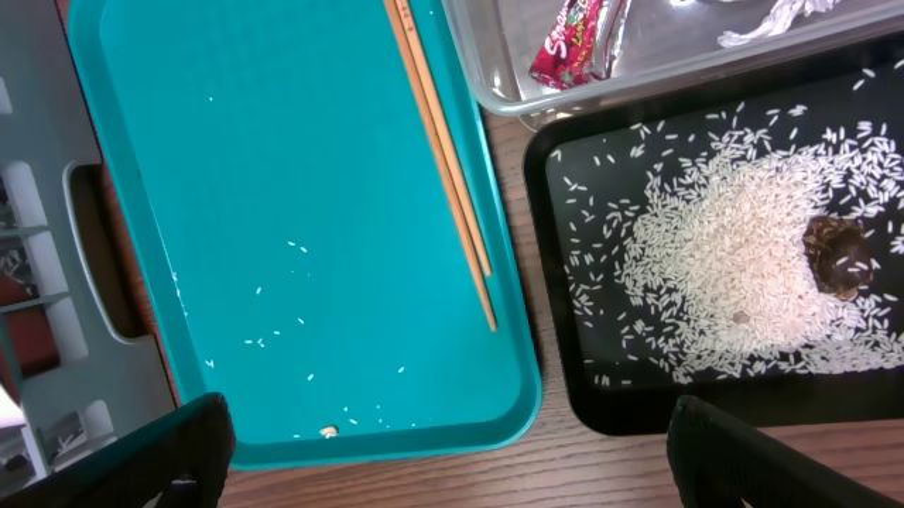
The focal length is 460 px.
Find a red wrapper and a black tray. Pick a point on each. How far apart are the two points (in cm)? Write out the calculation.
Red wrapper: at (562, 69), depth ~ 26.3 cm
Black tray: at (773, 400), depth ~ 26.8 cm
Gap across the image ~ 23.0 cm
Depth gap = 26.8 - 26.3 = 0.5 cm
Straight-line distance = sqrt(gap across the image**2 + depth gap**2) = sqrt(23.0**2 + 0.5**2) = 23.0 cm
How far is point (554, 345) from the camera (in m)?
0.305
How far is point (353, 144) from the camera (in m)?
0.322
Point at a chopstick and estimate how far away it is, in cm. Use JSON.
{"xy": [406, 34], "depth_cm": 29.8}
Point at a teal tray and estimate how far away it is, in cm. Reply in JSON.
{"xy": [249, 96], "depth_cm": 33.9}
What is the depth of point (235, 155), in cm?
35.0
